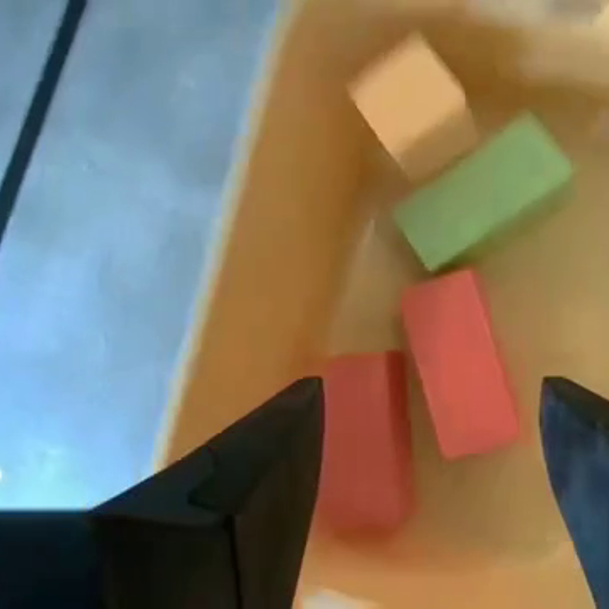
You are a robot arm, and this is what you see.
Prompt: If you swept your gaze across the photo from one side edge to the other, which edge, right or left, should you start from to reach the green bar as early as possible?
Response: right

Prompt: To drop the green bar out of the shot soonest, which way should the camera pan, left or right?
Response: left

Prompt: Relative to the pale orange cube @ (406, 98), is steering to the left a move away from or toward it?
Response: away from

